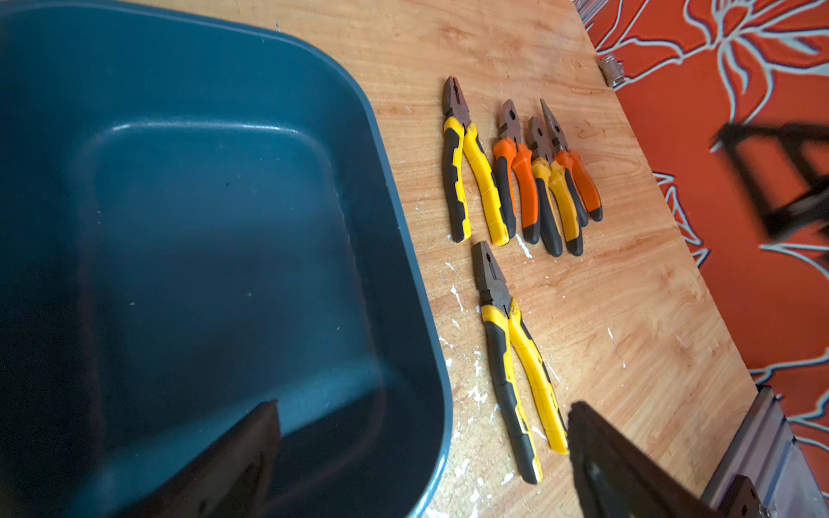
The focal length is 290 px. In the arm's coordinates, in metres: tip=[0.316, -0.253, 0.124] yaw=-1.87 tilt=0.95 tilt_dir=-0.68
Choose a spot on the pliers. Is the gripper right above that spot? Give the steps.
Pliers: pixel (505, 326)
Going straight down, the gripper lands at: (340, 398)
Error right in the image ≈ 0.128 m
Error up in the image ≈ 0.049 m
Image right, in the arm's axes = (cos(yaw), sin(yaw)) = (cos(-1.87), sin(-1.87)) = (-0.295, -0.956)
Image up, in the arm's axes = (-sin(yaw), cos(yaw)) = (0.956, -0.295)
Move = error right × image right + error up × image up = 0.128 × (-0.295, -0.956) + 0.049 × (0.956, -0.295) = (0.009, -0.137) m
Target = tip + move = (0.316, -0.253) + (0.009, -0.137) = (0.325, -0.390) m
Distance to move = √(0.009² + (-0.137)²) = 0.137 m
Lined up (within 0.02 m)? 0.137 ≥ 0.02, so no
